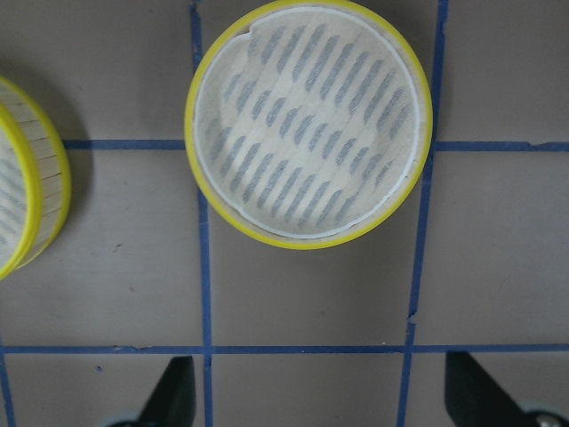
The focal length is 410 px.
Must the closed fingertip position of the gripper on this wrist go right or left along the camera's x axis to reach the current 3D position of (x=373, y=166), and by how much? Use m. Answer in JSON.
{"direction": "right", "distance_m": 0.075}

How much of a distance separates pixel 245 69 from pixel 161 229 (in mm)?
191

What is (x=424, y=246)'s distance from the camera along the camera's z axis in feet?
1.501

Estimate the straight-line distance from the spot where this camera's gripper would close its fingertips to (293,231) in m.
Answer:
0.266

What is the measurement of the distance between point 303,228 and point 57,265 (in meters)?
0.277

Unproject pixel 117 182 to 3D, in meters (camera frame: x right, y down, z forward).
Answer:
(-0.177, -0.032, 0.436)

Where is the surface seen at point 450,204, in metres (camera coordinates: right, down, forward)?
(0.176, -0.010, 0.445)

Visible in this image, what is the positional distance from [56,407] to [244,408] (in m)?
0.230

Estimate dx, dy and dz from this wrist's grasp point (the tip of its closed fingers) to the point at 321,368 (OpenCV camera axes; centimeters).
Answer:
(3.0, 12.8, 33.5)

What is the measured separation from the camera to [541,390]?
0.506 meters

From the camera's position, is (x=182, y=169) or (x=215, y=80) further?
(x=182, y=169)

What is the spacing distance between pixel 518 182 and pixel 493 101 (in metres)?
0.091

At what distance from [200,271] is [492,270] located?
327mm

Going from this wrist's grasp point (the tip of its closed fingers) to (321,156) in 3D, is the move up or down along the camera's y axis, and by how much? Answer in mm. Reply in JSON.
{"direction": "up", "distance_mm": 114}

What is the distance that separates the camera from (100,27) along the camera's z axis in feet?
1.303

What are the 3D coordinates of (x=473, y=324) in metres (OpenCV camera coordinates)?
(0.218, 0.129, 0.482)

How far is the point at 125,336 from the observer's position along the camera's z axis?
481mm

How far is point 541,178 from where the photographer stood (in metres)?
0.438

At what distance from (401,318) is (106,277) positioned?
33.9cm

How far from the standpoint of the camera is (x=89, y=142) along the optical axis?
0.424m

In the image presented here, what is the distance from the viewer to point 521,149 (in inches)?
16.94

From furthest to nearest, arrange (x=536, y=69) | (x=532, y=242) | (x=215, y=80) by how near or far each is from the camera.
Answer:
(x=532, y=242) → (x=536, y=69) → (x=215, y=80)

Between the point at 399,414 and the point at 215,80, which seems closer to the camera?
the point at 215,80

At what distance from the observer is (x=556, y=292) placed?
47.3 centimetres

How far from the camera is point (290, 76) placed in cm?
39.0

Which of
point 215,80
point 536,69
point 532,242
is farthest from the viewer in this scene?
point 532,242

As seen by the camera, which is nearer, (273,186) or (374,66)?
(374,66)
